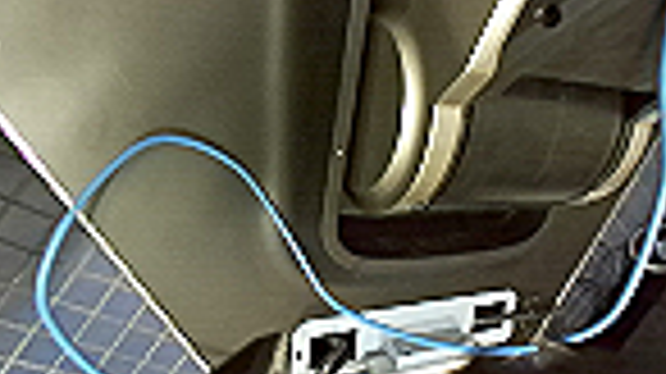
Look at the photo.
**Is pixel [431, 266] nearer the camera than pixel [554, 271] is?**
Yes.

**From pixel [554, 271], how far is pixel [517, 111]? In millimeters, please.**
256

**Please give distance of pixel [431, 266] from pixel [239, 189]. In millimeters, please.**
152

